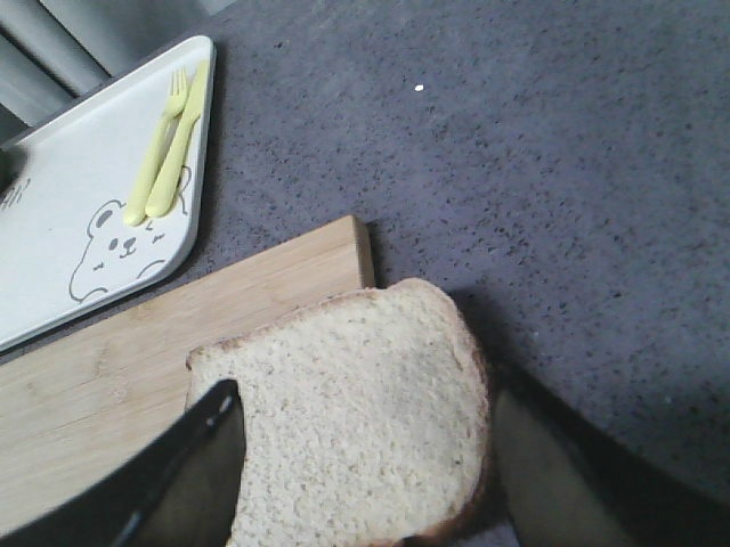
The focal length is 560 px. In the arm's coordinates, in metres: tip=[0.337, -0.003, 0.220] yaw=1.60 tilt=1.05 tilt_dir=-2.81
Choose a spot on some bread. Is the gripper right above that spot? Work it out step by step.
Bread: at (363, 388)
Spot straight below the gripper: (528, 514)
Offset right in the image ~ -0.047 m
Offset up in the image ~ 0.044 m
Image right, in the arm's axes = (cos(yaw), sin(yaw)) = (cos(1.60), sin(1.60)) = (-0.029, 1.000)
Image up, in the arm's axes = (-sin(yaw), cos(yaw)) = (-1.000, -0.029)
Move = offset right * image right + offset up * image up = -0.047 * (-0.029, 1.000) + 0.044 * (-1.000, -0.029) = (-0.043, -0.048) m
Goal = tip + move = (0.337, -0.003) + (-0.043, -0.048) = (0.294, -0.051) m
Distance to move = sqrt((-0.043)**2 + (-0.048)**2) = 0.064 m
Lined up (within 0.02 m)? 0.064 >= 0.02, so no
